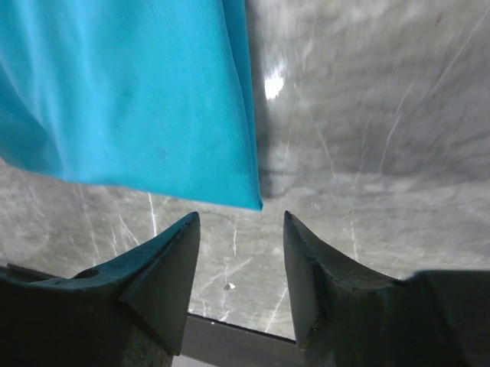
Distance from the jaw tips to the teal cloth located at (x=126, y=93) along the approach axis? Roughly 2.4 in.
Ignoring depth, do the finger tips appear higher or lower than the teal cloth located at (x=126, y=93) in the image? Lower.
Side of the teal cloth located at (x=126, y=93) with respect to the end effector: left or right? Left.
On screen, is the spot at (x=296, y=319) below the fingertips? Yes.
